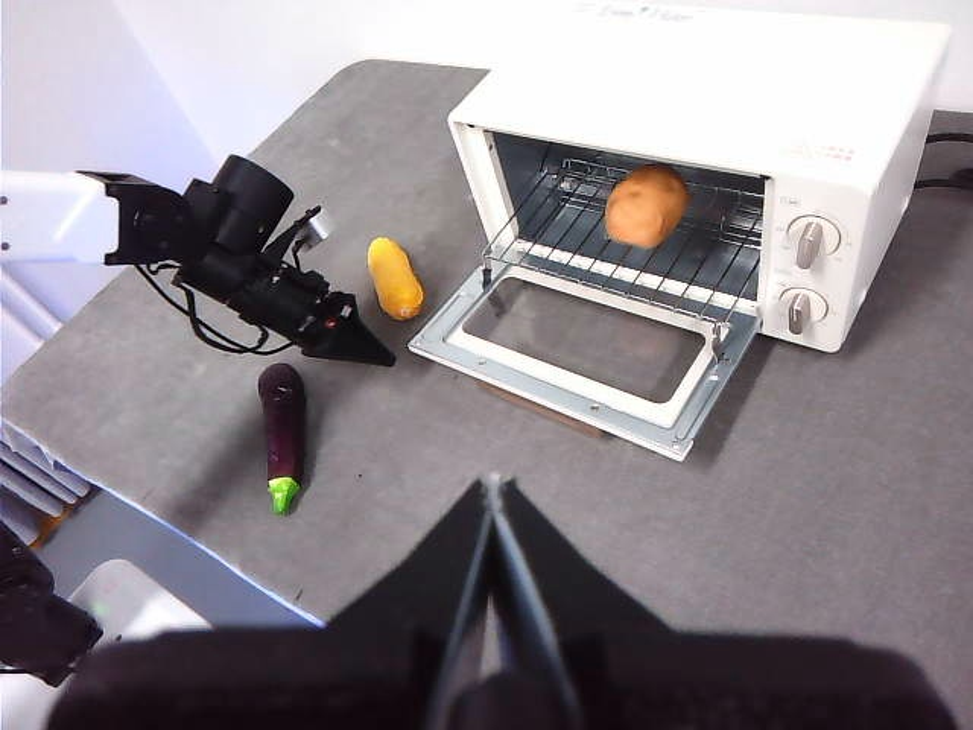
d(the potato @ (648, 206), the purple eggplant @ (283, 417)) = 39.7 cm.
the purple eggplant width (real) = 3.5 cm.
